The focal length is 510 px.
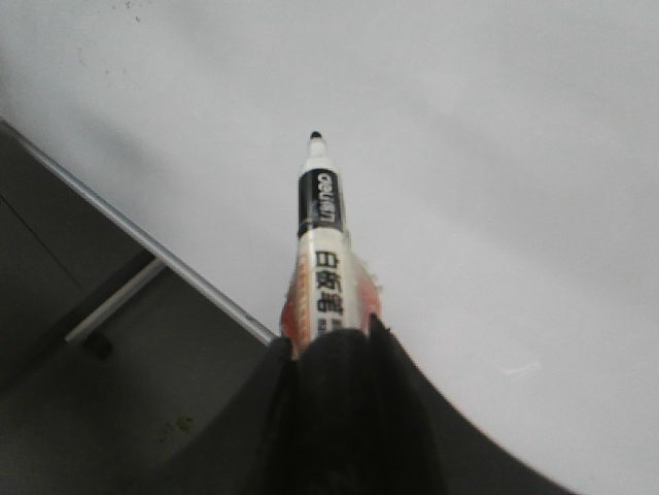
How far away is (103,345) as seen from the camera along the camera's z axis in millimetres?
1248

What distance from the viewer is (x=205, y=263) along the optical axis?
522 millimetres

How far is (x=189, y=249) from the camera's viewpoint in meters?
0.53

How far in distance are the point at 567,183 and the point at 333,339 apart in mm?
243

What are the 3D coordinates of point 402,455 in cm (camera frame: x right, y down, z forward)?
(1.0, 3.0, 6.9)

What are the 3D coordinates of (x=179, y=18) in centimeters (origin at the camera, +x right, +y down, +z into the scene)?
(-12.8, -19.0, 44.8)

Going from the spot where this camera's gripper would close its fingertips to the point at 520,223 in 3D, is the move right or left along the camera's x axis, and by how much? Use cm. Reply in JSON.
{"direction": "right", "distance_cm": 12.0}

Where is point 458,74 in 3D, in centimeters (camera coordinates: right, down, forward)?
(8.3, -10.1, 32.1)

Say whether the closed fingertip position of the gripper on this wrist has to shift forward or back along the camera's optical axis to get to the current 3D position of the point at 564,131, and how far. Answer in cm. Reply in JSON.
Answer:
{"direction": "forward", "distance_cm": 17.7}

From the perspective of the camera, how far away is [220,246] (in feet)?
1.64

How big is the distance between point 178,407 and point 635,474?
1.00m

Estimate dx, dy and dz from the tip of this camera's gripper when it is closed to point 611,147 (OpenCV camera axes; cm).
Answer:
(15.4, -8.0, 16.6)

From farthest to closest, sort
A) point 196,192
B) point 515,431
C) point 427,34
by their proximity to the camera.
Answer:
point 196,192 → point 515,431 → point 427,34

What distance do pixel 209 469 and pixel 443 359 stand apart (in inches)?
13.32

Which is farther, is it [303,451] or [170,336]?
[170,336]

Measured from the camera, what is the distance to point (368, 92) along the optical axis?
0.36 m

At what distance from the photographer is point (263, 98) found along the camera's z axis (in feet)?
1.37

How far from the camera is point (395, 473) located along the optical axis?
64 millimetres

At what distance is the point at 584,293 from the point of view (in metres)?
0.31

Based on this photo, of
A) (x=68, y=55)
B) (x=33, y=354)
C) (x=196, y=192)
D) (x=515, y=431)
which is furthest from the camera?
(x=33, y=354)

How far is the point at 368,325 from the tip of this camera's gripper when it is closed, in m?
0.01

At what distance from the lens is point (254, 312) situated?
0.50 meters

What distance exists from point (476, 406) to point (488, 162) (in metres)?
0.18

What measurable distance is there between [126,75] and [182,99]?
8.3cm

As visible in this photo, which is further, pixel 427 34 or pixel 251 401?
pixel 427 34

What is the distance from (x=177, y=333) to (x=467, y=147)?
1061mm

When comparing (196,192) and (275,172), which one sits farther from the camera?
(196,192)
